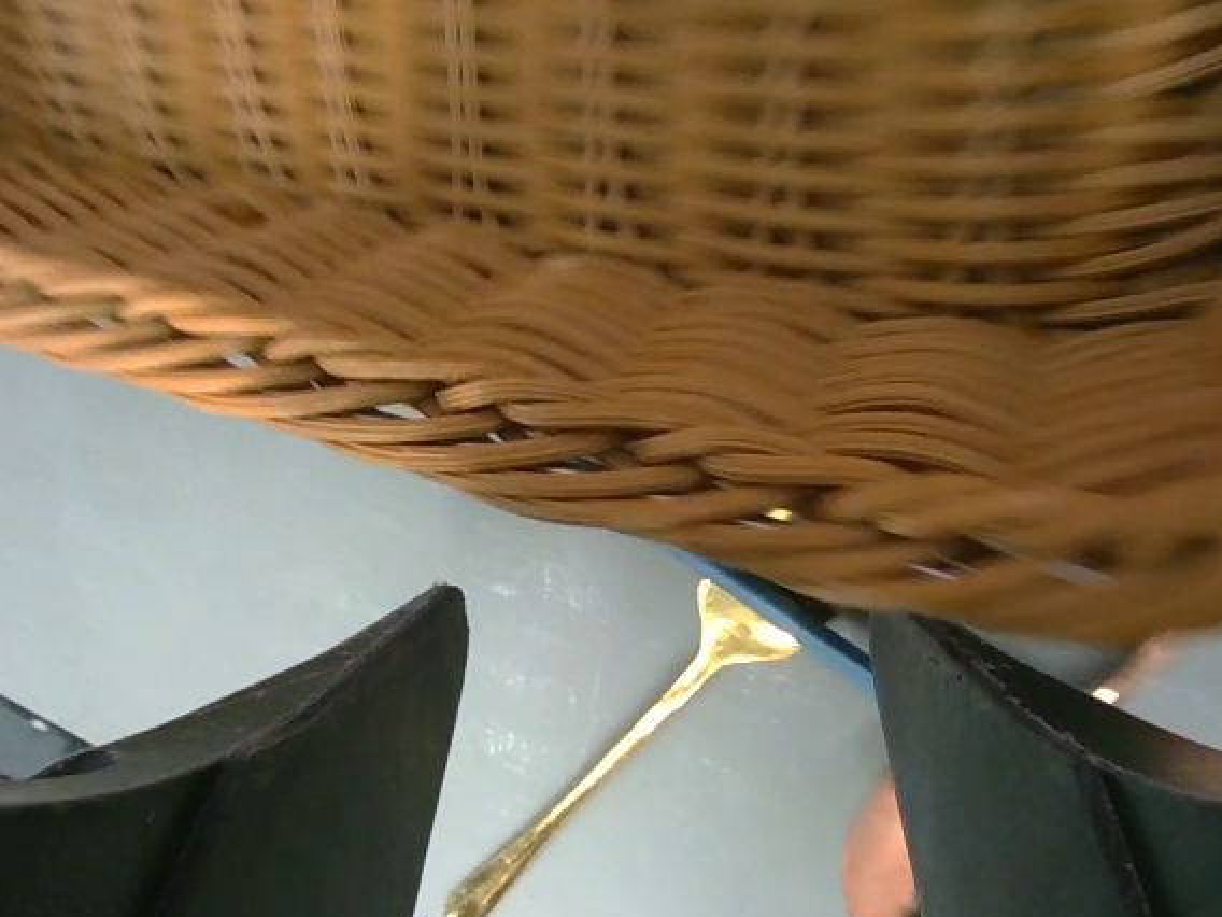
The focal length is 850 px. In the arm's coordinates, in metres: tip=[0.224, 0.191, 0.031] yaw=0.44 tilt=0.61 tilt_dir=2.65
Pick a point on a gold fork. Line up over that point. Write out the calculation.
Gold fork: at (734, 633)
Going straight down, the gripper lands at: (701, 563)
Offset right in the image: about 0.005 m
Offset up in the image: about -0.017 m
Image right, in the arm's axes = (cos(yaw), sin(yaw)) = (cos(0.44), sin(0.44)) = (0.905, 0.426)
Image up, in the arm's axes = (-sin(yaw), cos(yaw)) = (-0.426, 0.905)
Move = offset right * image right + offset up * image up = 0.005 * (0.905, 0.426) + (-0.017) * (-0.426, 0.905) = (0.012, -0.013) m
Target = tip + move = (0.224, 0.191) + (0.012, -0.013) = (0.236, 0.178) m
Distance to move = sqrt(0.012^2 + (-0.013)^2) = 0.018 m
Lined up already (within 0.02 m)? 0.018 < 0.02, so yes
